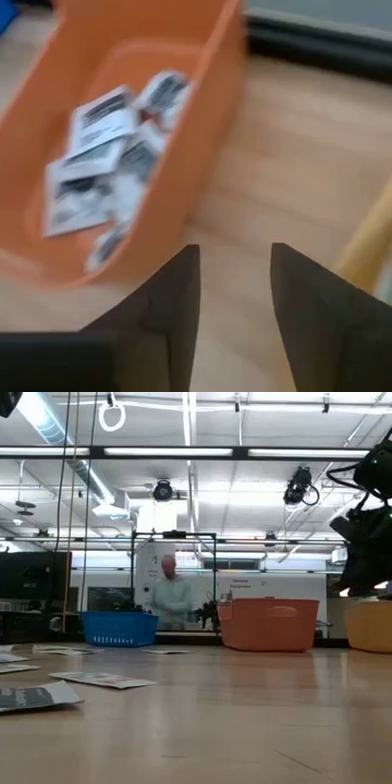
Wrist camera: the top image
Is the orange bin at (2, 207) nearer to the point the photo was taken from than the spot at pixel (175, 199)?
No

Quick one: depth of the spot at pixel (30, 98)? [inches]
Close to 9.4 in.

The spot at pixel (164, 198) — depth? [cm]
It's about 16.6 cm away.

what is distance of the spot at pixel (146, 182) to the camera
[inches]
I'd estimate 8.8 in.

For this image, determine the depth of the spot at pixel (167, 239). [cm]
Approximately 18.9 cm.

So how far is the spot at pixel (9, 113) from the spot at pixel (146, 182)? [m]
That's roughly 0.101 m.

